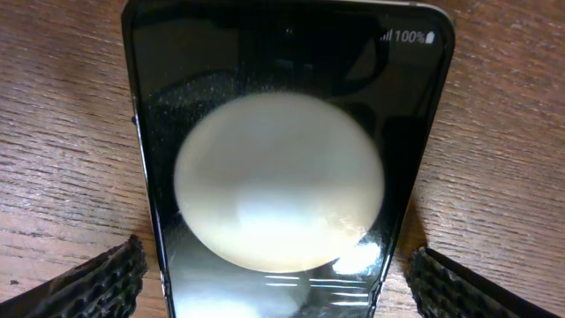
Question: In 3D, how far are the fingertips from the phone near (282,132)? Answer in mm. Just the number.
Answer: 48

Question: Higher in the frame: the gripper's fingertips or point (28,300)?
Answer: the gripper's fingertips

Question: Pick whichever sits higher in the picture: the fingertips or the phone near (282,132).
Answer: the phone near (282,132)

